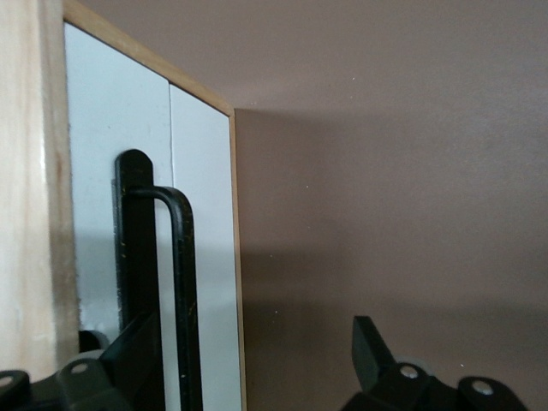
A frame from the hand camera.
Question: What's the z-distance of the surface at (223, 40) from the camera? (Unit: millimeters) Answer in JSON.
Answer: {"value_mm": 338}

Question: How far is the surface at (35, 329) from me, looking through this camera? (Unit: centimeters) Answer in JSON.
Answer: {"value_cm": 13.6}

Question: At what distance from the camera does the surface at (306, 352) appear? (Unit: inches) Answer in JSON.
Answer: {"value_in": 12.6}

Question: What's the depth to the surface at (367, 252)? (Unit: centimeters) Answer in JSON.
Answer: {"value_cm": 30.2}

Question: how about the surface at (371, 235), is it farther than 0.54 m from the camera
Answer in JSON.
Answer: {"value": false}

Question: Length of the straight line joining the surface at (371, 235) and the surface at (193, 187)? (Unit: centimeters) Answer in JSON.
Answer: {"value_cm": 16.2}

